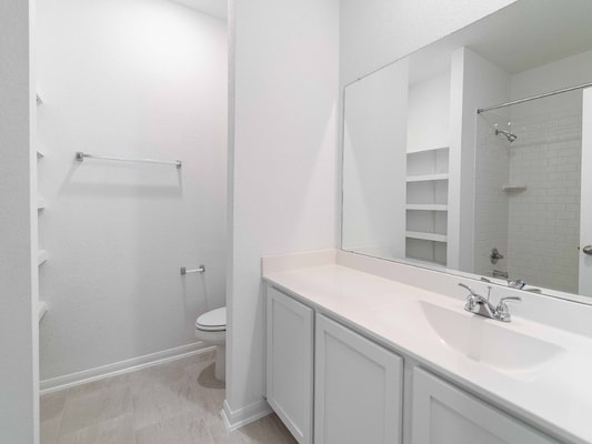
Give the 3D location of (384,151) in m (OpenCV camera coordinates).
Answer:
(0.52, -0.41, 1.64)

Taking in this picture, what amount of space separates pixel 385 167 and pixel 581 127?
850 millimetres

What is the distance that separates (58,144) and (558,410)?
98.1 inches

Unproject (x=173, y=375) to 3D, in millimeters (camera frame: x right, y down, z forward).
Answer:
(-842, 1064, 1974)

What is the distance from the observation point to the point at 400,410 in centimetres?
78

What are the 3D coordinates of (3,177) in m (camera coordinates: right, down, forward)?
(-0.67, -0.10, 0.66)

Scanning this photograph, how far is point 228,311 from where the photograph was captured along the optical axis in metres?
1.55

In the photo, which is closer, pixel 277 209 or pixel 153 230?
pixel 277 209

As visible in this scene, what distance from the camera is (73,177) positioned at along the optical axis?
6.07 ft

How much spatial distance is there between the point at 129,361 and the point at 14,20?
6.78ft

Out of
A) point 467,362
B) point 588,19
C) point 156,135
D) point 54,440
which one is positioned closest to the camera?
point 467,362

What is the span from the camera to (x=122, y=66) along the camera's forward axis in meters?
1.95

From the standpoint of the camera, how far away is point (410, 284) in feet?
4.43

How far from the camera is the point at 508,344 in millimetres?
867

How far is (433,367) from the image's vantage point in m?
0.69

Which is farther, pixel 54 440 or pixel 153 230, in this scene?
pixel 153 230

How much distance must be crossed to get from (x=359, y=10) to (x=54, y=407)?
289 cm

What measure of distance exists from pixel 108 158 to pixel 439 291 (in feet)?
6.98

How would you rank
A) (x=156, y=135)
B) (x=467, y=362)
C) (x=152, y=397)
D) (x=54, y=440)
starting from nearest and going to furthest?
1. (x=467, y=362)
2. (x=54, y=440)
3. (x=152, y=397)
4. (x=156, y=135)

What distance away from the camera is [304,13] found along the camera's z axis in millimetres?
1651

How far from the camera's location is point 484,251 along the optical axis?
1141 millimetres

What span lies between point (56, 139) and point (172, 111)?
2.42 feet
